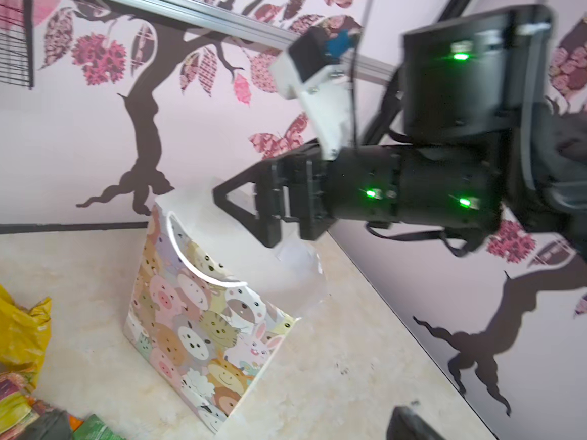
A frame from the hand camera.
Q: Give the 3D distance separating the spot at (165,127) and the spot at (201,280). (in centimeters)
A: Around 41.2 cm.
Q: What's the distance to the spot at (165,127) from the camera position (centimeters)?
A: It's 66.1 cm away.
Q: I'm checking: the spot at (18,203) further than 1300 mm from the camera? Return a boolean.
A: false
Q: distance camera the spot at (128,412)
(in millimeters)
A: Estimated at 433 mm.
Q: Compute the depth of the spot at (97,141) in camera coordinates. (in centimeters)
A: It's about 58.9 cm away.
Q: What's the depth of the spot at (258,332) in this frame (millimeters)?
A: Estimated at 361 mm.
